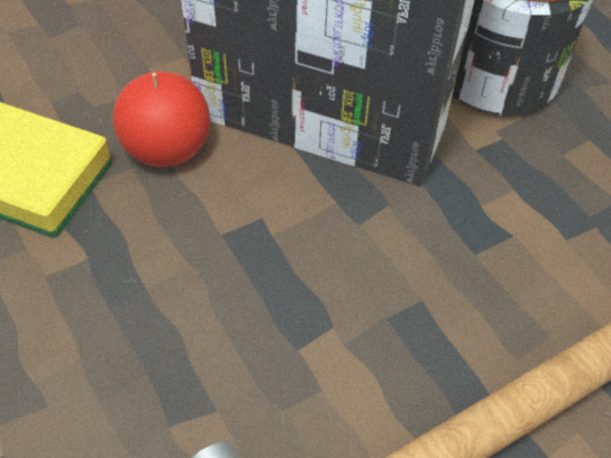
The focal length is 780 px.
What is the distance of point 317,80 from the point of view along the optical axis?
45.5 cm

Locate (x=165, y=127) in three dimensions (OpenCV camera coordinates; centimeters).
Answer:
(-8.2, -6.0, 45.9)

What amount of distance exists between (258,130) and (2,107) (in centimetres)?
16.2

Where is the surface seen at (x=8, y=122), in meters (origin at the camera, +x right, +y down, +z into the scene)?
(-0.185, -0.066, 0.485)

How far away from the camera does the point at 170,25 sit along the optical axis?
0.582 m

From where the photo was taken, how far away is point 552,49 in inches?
18.96

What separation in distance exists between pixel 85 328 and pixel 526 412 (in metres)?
0.236

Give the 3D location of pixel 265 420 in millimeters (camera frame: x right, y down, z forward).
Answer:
(-20, 98, 400)

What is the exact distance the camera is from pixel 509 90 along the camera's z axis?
1.660 ft

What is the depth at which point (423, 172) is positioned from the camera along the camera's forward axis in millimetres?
482

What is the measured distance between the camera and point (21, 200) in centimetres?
44.9

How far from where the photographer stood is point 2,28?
1.888 ft

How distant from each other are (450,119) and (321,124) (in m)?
0.101

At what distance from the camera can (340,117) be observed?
0.471m

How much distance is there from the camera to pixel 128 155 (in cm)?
50.4
